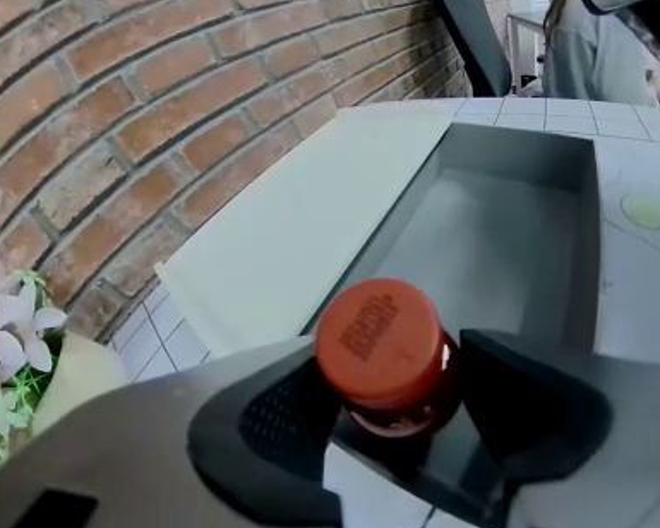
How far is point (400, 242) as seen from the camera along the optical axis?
0.671ft

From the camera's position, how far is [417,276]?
0.184 meters

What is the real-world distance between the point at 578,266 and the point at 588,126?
0.801 feet

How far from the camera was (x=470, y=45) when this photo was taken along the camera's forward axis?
1.561 feet

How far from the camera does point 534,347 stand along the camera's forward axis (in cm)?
6.2

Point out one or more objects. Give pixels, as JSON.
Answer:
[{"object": "red cap", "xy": [384, 354]}]

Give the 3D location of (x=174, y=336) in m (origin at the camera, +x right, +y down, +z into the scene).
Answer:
(-0.163, 0.079, 0.266)

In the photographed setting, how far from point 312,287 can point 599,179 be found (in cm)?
18.4

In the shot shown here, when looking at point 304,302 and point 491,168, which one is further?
point 491,168

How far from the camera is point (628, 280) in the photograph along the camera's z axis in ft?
0.341

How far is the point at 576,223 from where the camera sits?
0.459ft

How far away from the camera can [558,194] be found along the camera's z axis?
160 mm

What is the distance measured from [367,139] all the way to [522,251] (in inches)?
6.16

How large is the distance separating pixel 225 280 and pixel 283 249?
1.56 inches

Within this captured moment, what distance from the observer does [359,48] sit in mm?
440

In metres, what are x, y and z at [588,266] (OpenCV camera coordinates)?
(0.136, 0.009, 0.097)

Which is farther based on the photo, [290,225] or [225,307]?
[290,225]

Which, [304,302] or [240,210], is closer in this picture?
[304,302]
